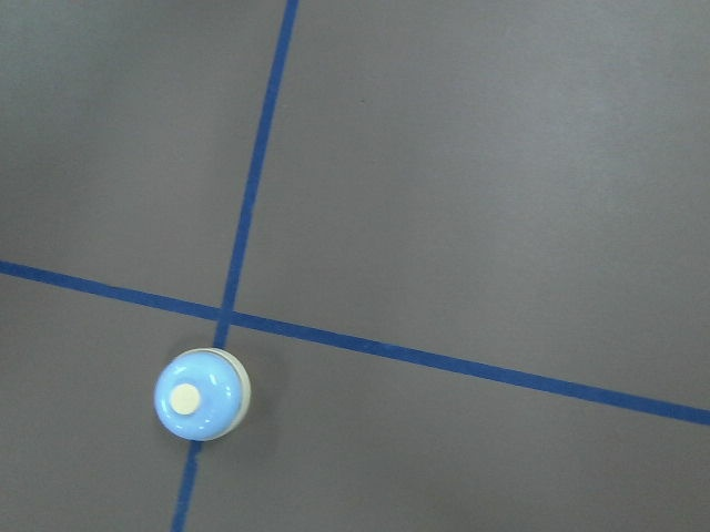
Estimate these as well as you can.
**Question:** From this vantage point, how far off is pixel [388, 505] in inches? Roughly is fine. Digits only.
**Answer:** 14

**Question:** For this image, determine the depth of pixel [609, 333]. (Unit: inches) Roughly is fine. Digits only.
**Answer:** 14

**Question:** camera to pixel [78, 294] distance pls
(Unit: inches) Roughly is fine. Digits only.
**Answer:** 16

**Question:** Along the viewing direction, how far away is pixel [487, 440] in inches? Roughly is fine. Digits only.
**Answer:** 14

